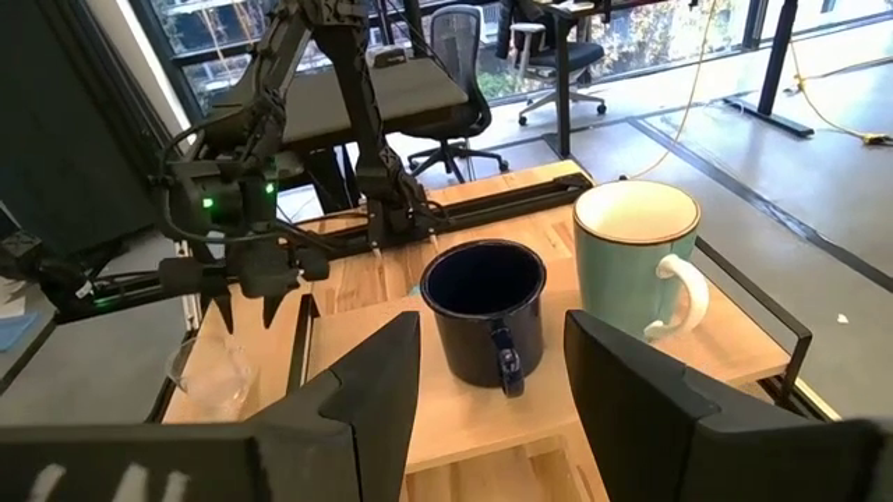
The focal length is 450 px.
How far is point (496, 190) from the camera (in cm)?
97.6
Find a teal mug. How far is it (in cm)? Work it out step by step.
Position in the image: (636, 216)
Opposite edges: (578, 267), (689, 255)
Apparent span = sqrt((689 - 578)**2 + (267 - 255)**2) = 112 px
True span ~ 8.3 cm
Distance from the camera = focal length * true span / apparent span = 450 * 8.3 / 112 = 33.3 cm
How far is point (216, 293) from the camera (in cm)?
49.5
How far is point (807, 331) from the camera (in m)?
0.340
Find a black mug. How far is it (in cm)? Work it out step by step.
Position in the image: (484, 278)
Opposite edges: (478, 385), (484, 240)
Apparent span = sqrt((484 - 478)**2 + (385 - 240)**2) = 145 px
True span ~ 12.5 cm
Distance from the camera = focal length * true span / apparent span = 450 * 12.5 / 145 = 38.8 cm
